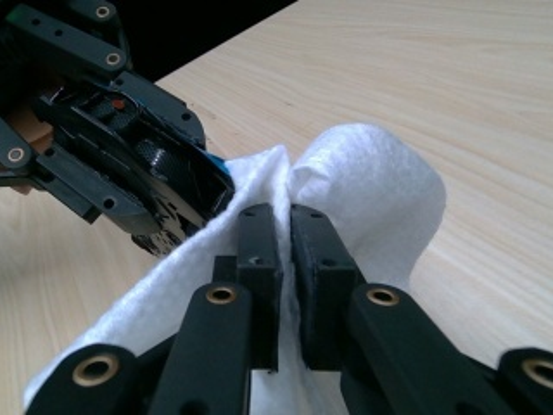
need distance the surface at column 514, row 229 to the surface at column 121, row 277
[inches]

~9.5 inches

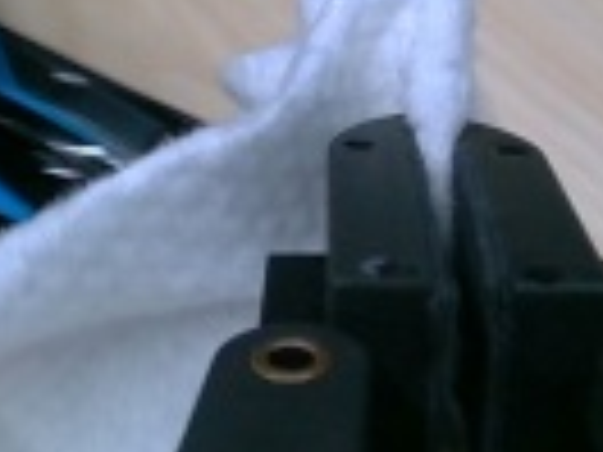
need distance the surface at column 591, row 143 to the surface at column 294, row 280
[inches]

~5.3 inches

